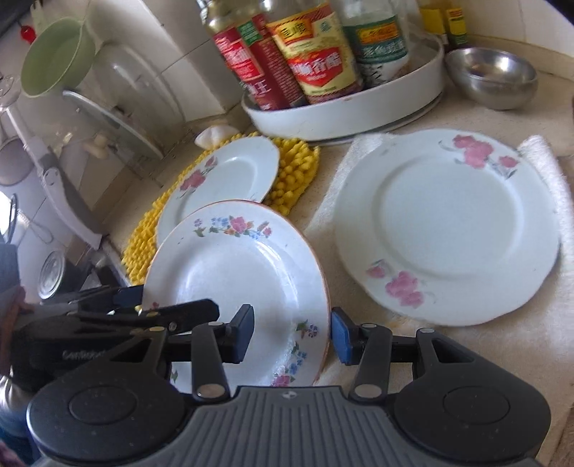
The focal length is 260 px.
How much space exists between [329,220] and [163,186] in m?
0.367

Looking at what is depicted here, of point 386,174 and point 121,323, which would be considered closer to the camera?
point 121,323

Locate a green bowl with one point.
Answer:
(54,57)

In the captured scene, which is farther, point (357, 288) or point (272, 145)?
point (272, 145)

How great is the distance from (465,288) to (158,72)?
1.552ft

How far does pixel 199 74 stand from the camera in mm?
342

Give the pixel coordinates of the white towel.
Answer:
[541,162]

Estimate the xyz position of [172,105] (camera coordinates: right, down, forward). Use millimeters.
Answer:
(-200, -244, 381)

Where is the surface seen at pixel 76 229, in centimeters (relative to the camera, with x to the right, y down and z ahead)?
(-42.0, -3.7, 40.2)

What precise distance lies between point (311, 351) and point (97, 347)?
112 mm

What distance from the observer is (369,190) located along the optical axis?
0.208 meters

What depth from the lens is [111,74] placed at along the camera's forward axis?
314 mm

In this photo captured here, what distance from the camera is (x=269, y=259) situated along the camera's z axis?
170mm

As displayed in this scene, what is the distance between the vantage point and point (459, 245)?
154mm

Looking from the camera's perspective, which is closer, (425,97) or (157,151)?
(425,97)

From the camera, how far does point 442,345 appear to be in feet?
0.244

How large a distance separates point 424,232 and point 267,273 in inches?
4.45

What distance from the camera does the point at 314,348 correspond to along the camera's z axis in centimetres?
13.4

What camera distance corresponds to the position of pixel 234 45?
205mm
